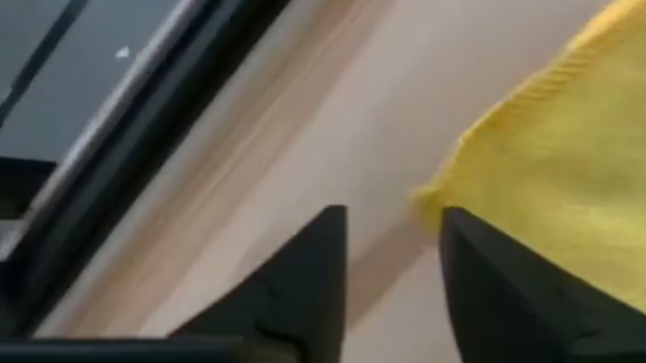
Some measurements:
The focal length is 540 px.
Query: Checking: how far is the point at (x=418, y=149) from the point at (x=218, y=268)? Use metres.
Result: Straight-line distance, the point at (x=418, y=149) to the point at (x=218, y=268): 0.08 m.
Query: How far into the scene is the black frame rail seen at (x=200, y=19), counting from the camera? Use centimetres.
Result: The distance between the lens and the black frame rail seen at (x=200, y=19) is 19 cm.
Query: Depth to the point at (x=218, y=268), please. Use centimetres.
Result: The camera is separated from the point at (x=218, y=268) by 19 cm.
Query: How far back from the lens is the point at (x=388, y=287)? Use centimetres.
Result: Seen from the camera, the point at (x=388, y=287) lies at a depth of 16 cm.
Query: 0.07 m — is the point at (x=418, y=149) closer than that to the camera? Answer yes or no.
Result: no
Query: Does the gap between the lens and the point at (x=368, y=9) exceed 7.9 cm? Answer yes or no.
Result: yes
